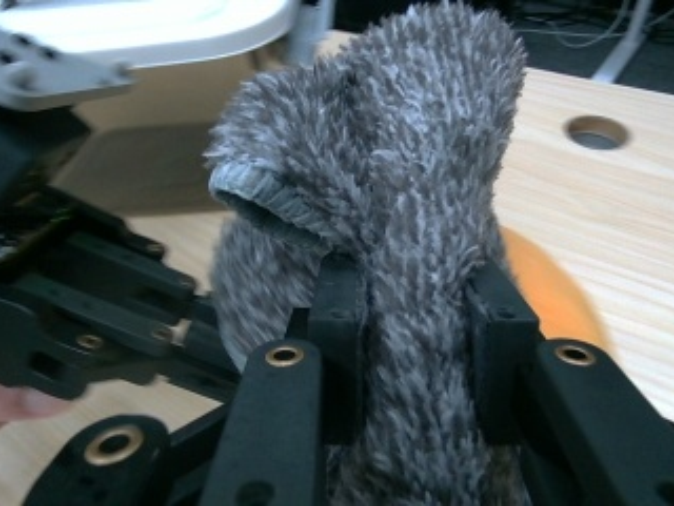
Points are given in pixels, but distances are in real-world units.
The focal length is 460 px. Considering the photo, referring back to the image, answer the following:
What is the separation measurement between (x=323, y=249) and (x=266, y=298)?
1.7 cm

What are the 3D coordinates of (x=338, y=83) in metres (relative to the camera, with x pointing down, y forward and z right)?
(-0.036, 0.097, 0.000)

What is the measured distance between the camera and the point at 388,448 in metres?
0.076

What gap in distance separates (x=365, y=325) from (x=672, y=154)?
0.364 meters

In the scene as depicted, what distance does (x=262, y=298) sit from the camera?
101 mm

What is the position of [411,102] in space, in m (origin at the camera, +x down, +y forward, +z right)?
(-0.030, 0.089, 0.015)

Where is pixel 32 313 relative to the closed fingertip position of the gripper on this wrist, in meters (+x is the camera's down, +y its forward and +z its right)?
(0.008, 0.015, -0.097)

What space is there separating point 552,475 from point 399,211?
4.9 centimetres

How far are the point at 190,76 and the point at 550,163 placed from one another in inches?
12.63

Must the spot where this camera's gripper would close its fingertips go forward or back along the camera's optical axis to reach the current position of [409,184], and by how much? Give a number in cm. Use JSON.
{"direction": "back", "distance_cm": 2.7}

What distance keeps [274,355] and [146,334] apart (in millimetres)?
85

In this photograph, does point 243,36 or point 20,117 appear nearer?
point 20,117

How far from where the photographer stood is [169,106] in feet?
1.417

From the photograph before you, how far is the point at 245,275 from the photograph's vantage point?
10.3 centimetres

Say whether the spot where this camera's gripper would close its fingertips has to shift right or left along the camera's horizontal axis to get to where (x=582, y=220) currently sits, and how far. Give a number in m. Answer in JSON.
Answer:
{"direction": "right", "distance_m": 0.150}

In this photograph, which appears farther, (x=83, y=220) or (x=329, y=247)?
(x=83, y=220)

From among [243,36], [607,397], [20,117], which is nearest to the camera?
[607,397]

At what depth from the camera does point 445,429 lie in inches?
2.94

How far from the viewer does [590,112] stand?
14.83 inches

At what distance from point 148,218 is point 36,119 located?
0.215 m

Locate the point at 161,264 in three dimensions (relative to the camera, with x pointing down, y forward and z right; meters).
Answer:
(0.005, 0.184, -0.069)

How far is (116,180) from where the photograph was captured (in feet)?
1.245

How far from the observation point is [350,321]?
0.073m

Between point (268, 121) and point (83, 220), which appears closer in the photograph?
point (268, 121)

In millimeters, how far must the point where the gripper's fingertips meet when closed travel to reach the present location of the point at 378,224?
28

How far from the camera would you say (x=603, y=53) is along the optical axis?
1642mm

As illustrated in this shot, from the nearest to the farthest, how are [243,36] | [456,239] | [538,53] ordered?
[456,239] < [243,36] < [538,53]
